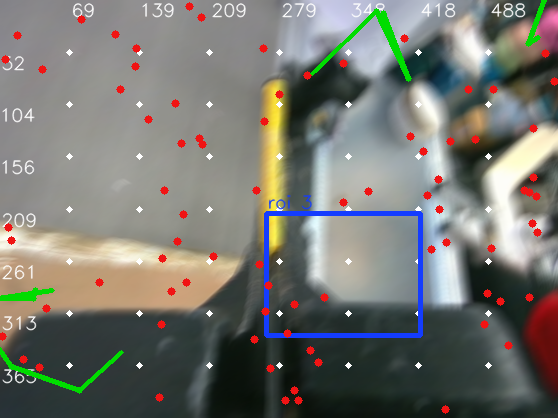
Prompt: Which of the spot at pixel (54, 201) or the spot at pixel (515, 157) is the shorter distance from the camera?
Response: The spot at pixel (54, 201).

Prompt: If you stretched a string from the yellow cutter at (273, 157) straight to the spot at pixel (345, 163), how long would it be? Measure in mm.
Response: ~523 millimetres.

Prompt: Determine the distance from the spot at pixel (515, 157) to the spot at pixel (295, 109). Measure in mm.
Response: ~2117 millimetres.

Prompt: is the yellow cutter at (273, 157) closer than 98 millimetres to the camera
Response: No.

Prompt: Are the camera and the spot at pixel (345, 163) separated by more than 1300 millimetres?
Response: No.

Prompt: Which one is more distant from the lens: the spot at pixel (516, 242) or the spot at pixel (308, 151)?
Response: The spot at pixel (516, 242).

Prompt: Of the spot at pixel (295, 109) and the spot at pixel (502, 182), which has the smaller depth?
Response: The spot at pixel (295, 109).

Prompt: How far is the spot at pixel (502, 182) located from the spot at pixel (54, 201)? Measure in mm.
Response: ~2447 millimetres.

